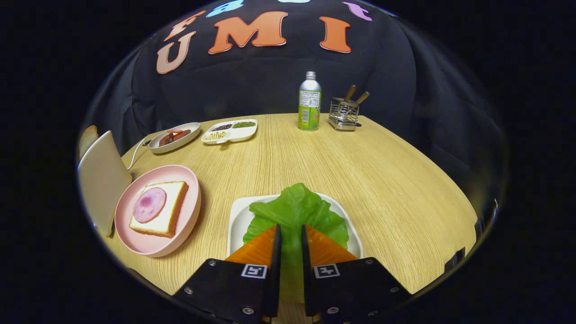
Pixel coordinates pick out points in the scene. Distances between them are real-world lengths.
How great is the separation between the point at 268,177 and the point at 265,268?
0.628ft

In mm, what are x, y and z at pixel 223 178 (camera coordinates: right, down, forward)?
(-123, 22, 244)

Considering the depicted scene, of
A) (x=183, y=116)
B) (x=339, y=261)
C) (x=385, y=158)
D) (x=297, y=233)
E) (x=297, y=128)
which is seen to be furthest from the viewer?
(x=183, y=116)

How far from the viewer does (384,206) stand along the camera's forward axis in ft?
0.59

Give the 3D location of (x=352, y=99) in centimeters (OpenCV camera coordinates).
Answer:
(31.2, -40.3, 63.7)

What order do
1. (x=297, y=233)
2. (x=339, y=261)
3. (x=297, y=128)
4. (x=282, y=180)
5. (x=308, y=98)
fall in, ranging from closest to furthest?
(x=339, y=261) → (x=297, y=233) → (x=282, y=180) → (x=308, y=98) → (x=297, y=128)

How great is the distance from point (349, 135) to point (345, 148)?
10.5 cm

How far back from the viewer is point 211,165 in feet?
0.93

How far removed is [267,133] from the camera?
430 millimetres

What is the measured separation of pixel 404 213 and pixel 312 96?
37.4 centimetres

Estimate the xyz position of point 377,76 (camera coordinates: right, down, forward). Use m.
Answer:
(0.452, -0.553, 0.525)

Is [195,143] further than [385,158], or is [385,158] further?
[195,143]

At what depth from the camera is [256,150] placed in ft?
1.10

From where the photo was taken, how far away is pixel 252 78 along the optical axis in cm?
54.3

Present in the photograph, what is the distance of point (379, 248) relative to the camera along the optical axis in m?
0.12

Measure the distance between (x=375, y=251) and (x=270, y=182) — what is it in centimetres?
19.3

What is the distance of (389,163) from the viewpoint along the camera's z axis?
28.5cm

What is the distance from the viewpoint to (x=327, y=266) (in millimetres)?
66

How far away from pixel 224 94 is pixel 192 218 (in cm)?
68.7

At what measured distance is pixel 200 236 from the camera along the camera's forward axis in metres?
0.14

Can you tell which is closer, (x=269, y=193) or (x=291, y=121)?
(x=269, y=193)

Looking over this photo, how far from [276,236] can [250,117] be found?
602mm

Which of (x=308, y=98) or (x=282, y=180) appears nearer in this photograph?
(x=282, y=180)
